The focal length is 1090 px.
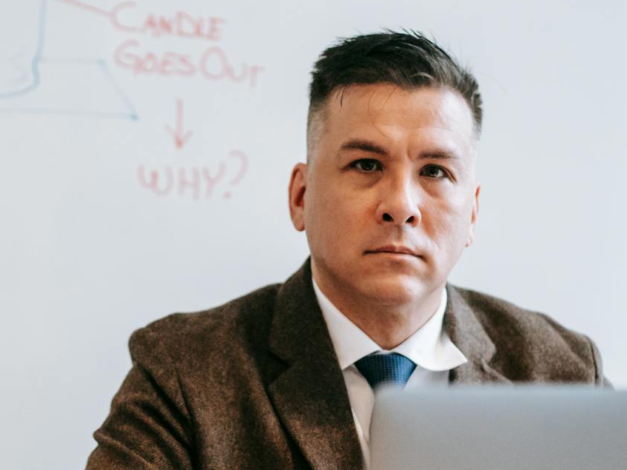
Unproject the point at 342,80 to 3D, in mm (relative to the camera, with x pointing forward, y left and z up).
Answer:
(1518, -40, 213)

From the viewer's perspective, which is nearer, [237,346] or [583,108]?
[237,346]

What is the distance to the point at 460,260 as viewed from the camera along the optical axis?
6.64 feet

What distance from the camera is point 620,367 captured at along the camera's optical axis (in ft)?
6.83

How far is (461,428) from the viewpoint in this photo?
581 millimetres

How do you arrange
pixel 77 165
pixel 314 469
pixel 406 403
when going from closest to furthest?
pixel 406 403, pixel 314 469, pixel 77 165

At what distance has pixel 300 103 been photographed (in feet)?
6.52

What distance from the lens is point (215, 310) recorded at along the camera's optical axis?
5.09ft

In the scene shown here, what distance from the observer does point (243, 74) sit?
1965 millimetres

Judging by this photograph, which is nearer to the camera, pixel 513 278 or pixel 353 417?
pixel 353 417

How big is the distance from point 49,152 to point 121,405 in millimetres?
620

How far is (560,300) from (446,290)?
54 cm

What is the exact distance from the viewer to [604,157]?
6.97 feet

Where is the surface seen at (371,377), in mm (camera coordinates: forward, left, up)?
(1475, -78, -194)

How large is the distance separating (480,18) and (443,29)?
78 millimetres

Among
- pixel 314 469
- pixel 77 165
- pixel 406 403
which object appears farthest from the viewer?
pixel 77 165

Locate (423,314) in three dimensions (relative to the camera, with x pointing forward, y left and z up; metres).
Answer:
(1.54, -0.15, -0.11)

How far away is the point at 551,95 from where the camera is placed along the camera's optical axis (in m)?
2.12

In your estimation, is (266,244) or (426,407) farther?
(266,244)

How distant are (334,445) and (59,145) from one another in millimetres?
794

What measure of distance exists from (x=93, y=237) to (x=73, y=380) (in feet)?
0.81

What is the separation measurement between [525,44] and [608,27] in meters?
0.17

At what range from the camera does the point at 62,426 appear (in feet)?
6.00
